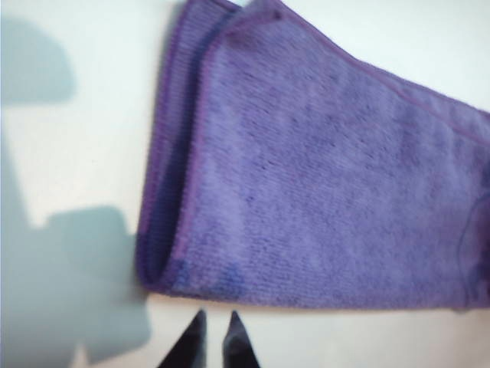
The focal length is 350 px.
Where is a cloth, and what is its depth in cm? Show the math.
Location: (321, 176)
Edges: (311, 307), (327, 37)
Size in pixels = √((327 - 311)² + (307 - 37)²) = 270 px
Physical size ≈ 14.1 cm
Depth = focal length · physical size / size in pixels = 350 · 14.1 / 270 = 18.3 cm
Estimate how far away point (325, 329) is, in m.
0.21
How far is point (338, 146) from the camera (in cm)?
19.8
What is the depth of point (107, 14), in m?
0.14
